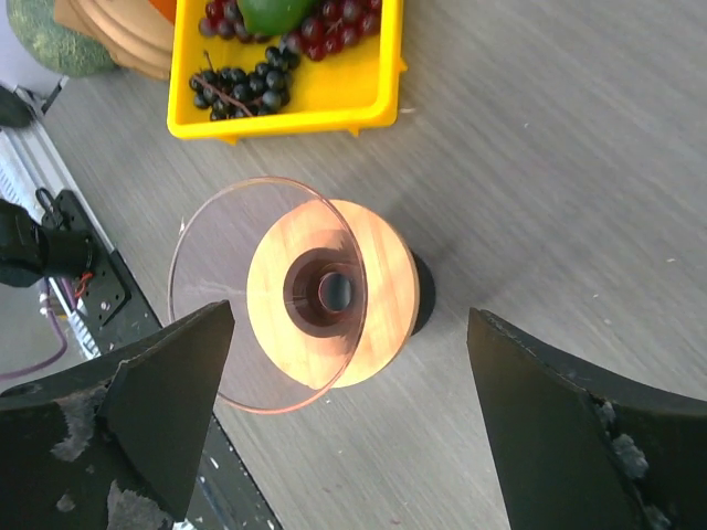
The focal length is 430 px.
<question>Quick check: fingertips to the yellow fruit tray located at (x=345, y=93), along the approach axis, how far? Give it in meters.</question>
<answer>Roughly 0.329m ahead of the tips.</answer>
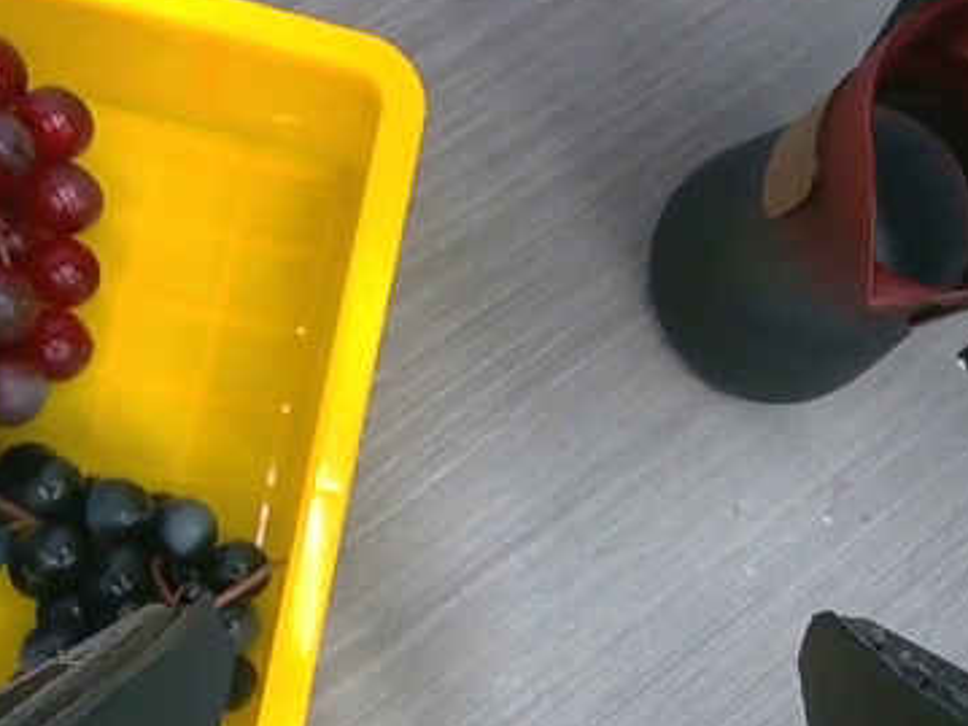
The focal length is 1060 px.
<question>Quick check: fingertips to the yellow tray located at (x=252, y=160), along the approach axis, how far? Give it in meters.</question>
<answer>Roughly 0.217m ahead of the tips.</answer>
